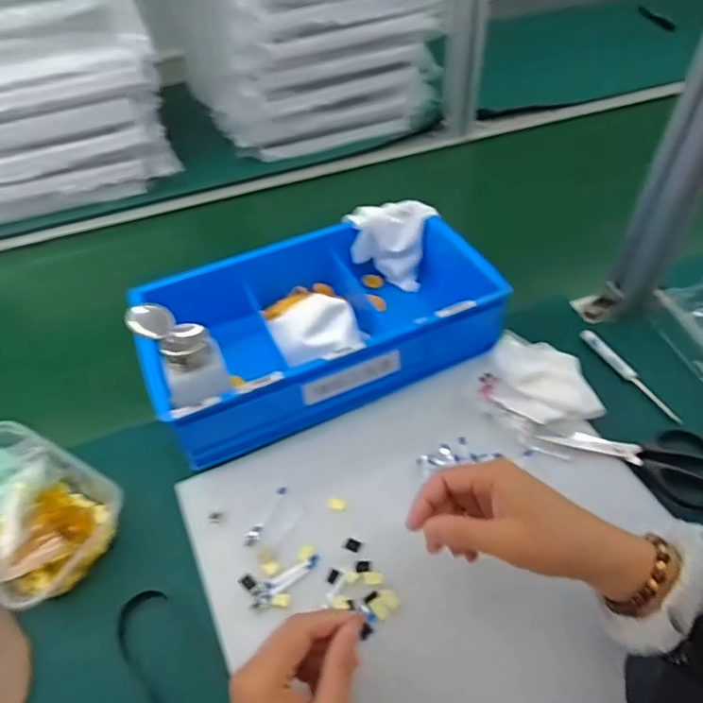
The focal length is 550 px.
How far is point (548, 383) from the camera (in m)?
0.552
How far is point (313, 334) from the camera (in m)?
0.554
